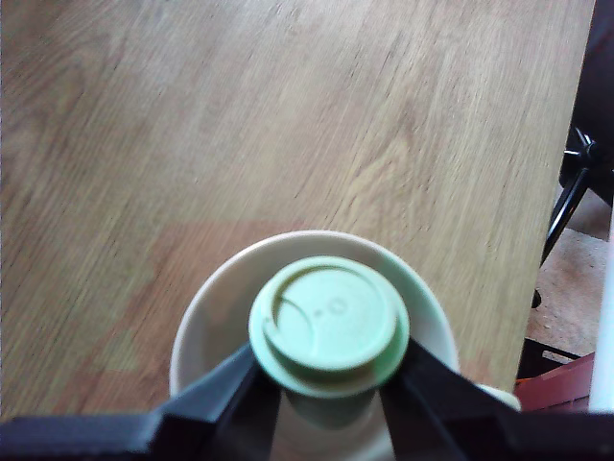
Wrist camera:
(1) What would you say the width of the green capsule is?
[A] 2.3 centimeters
[B] 3.3 centimeters
Solution: B
